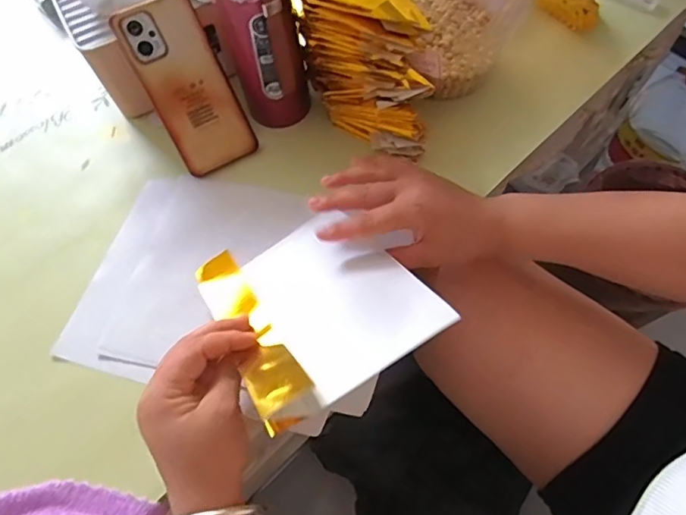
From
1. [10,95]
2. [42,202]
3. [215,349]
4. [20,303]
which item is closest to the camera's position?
[215,349]

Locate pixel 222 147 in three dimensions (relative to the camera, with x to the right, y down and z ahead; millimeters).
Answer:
(-121, -112, 524)

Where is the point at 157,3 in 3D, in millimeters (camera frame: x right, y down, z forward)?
(-172, -237, 477)

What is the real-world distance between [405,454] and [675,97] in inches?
29.30

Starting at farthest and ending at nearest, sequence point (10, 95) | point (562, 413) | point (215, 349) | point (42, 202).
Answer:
point (10, 95) > point (42, 202) > point (562, 413) > point (215, 349)

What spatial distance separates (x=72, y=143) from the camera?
56.5 cm

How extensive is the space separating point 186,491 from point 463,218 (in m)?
0.27

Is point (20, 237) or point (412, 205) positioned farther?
point (20, 237)

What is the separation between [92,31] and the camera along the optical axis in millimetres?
499

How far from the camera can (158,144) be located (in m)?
0.55

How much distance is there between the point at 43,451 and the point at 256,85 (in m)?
0.36

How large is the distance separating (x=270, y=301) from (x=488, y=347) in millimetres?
193

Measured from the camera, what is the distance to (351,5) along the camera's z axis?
0.40 m

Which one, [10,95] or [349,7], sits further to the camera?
[10,95]

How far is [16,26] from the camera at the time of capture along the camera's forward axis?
2.116 feet

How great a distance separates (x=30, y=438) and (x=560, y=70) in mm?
627

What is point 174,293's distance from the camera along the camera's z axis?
1.576ft

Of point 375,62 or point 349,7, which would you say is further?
point 375,62

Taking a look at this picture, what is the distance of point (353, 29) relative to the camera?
42.3cm

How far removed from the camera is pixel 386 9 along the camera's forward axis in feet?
1.27

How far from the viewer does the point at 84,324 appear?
47.3 cm

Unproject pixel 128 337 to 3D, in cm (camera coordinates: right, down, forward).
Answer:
(-18.6, 6.8, 46.2)

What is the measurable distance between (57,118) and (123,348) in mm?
293
